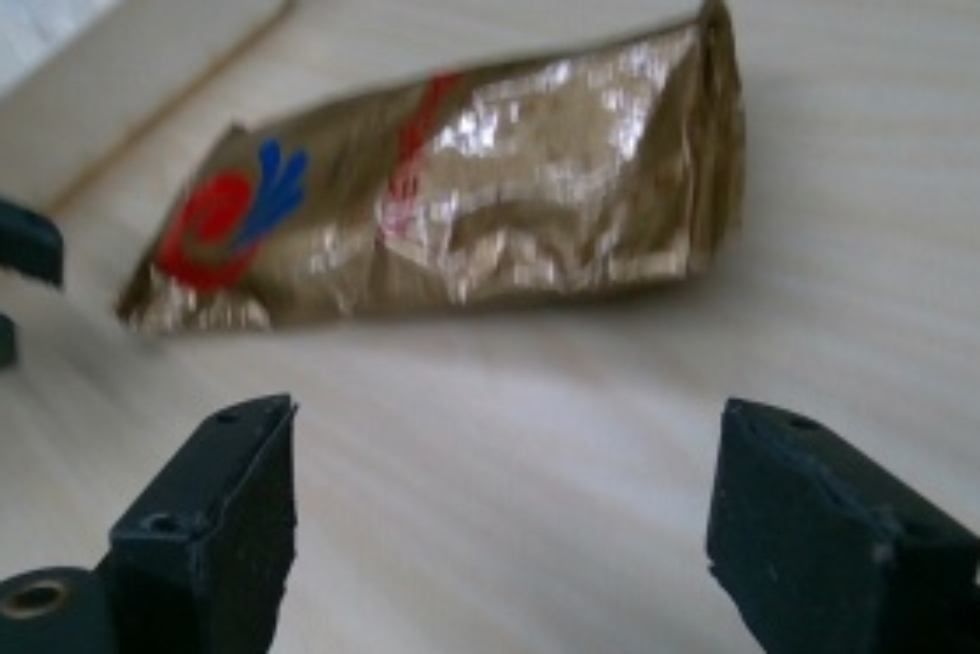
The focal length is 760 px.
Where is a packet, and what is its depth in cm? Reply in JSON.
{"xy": [526, 180], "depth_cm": 19.6}
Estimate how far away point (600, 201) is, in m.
0.18
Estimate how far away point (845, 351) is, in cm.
17.0
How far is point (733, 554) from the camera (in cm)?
9.4
